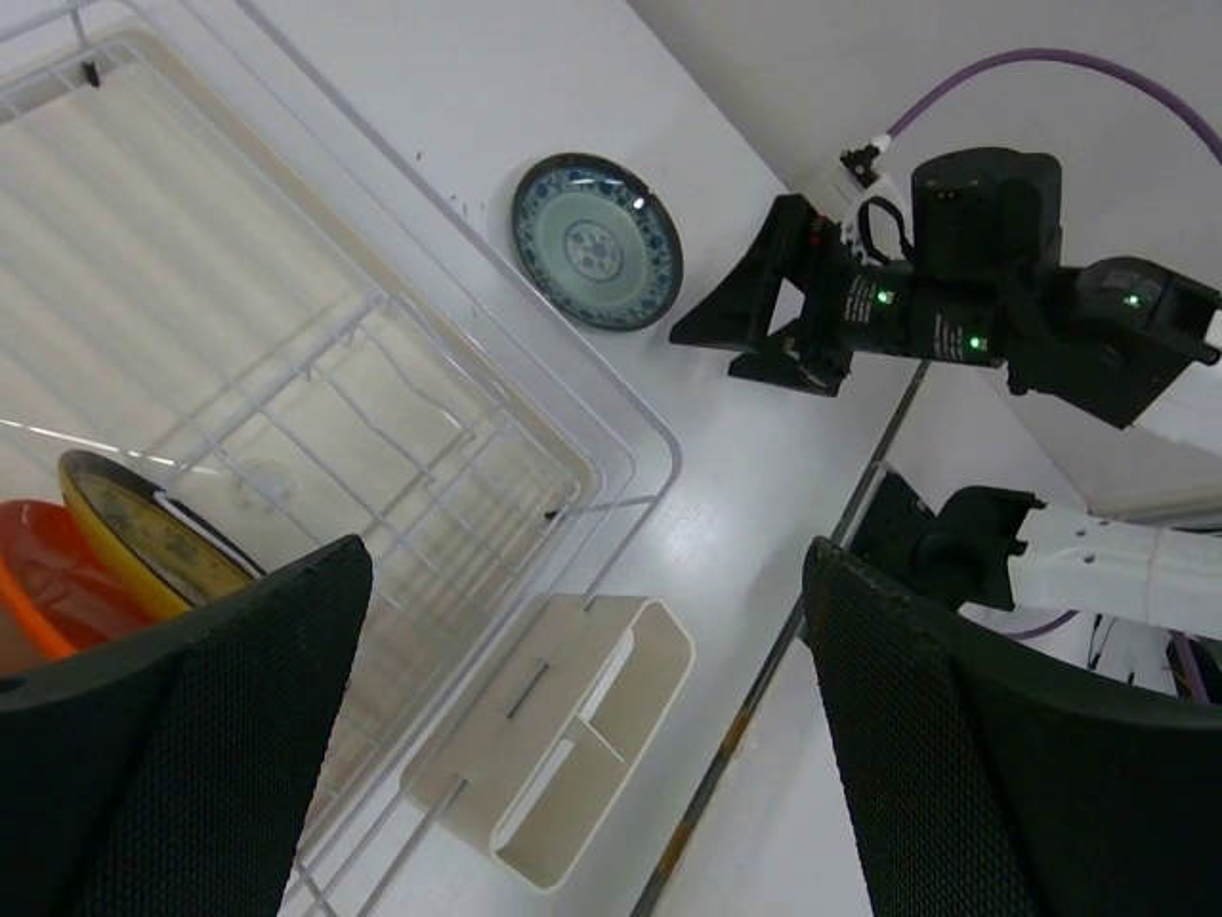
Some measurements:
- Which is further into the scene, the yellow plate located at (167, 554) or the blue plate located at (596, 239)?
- the blue plate
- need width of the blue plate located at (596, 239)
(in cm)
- 14.9 centimeters
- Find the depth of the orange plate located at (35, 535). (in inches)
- 11.1 inches
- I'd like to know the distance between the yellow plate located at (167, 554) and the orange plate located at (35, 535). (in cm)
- 5.1 centimeters
